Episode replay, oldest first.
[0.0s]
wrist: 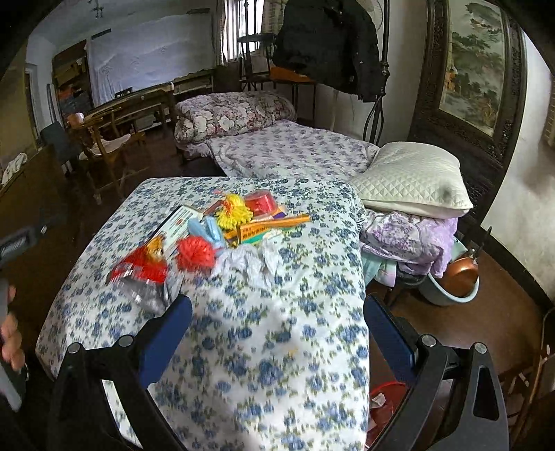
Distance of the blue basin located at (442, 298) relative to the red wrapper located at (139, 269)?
Approx. 36.5 inches

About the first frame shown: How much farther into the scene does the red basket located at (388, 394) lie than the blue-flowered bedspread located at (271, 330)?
Approx. 9.0 inches

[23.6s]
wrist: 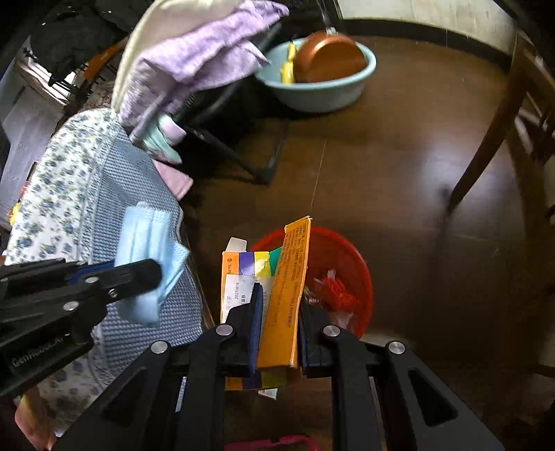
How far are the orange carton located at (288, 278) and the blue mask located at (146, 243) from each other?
Approx. 3.4 inches

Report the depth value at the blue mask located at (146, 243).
Approx. 4.4 inches

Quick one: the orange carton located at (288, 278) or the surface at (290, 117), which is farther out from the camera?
The surface at (290, 117)

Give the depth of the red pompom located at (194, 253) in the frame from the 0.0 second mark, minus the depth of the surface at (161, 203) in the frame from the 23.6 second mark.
-7.1 inches

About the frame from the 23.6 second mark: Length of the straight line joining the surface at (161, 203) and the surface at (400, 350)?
Approx. 18.7 inches

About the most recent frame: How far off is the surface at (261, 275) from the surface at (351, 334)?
Approx. 3.4 inches

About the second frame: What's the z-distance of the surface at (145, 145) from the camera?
Approx. 15.4 inches

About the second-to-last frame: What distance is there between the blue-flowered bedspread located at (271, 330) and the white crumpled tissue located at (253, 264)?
Approx. 3.1 inches

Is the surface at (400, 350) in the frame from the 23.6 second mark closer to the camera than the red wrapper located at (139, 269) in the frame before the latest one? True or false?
True

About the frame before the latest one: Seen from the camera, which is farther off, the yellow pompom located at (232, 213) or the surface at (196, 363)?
The yellow pompom located at (232, 213)

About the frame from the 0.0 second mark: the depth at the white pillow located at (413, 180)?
Approx. 18.2 inches

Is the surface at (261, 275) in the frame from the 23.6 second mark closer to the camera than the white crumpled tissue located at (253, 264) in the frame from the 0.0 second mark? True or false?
True

